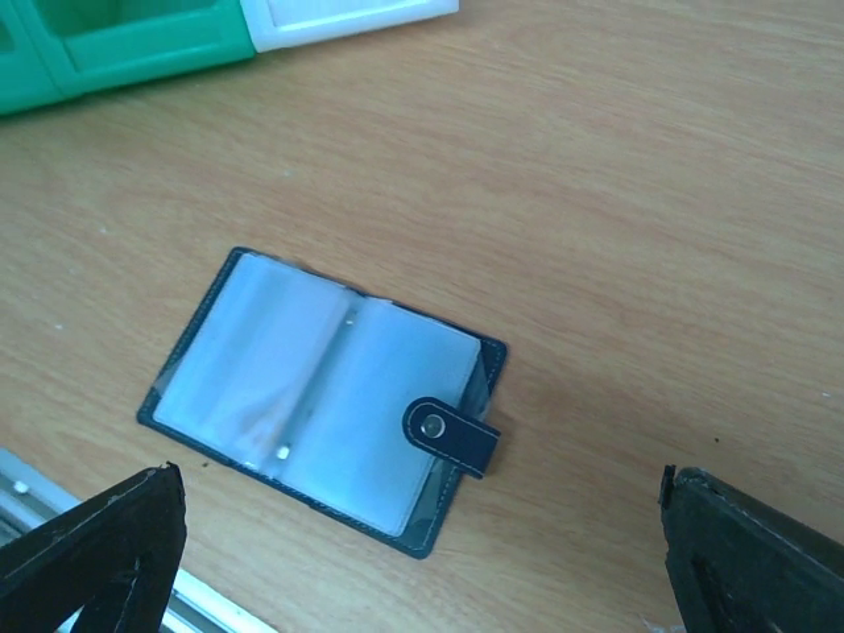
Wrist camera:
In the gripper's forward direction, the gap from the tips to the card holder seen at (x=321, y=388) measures 5.2 inches.
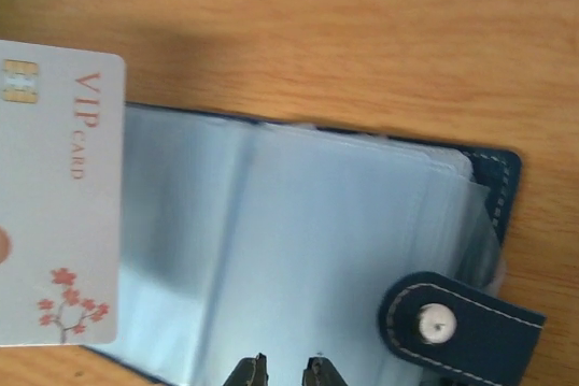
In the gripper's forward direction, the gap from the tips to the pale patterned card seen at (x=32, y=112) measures 1.8 inches.
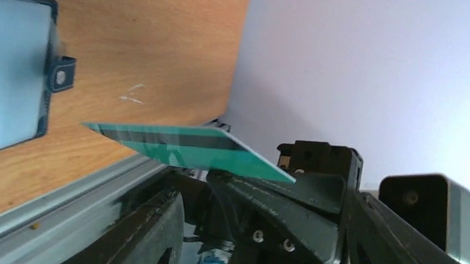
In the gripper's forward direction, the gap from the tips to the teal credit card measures 1.4 inches.
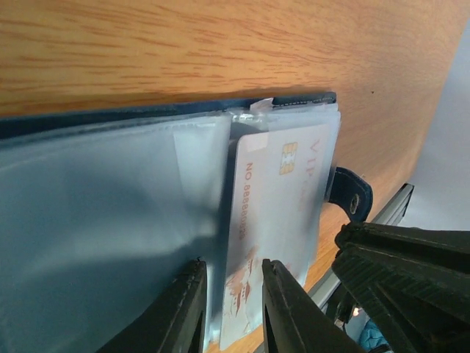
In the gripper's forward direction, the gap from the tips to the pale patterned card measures 0.8 inches.
